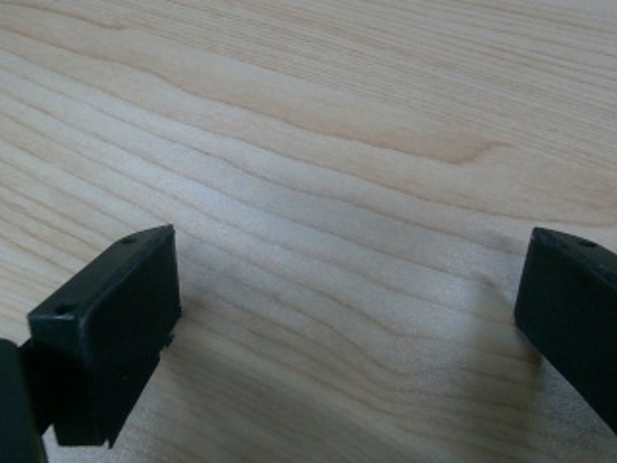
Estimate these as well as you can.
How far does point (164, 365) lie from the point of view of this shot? ~3.8 in
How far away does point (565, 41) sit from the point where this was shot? ~5.8 in
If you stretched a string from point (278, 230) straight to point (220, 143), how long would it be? ~1.4 in
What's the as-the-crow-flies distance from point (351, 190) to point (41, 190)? ~3.5 in
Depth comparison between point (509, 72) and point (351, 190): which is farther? point (509, 72)
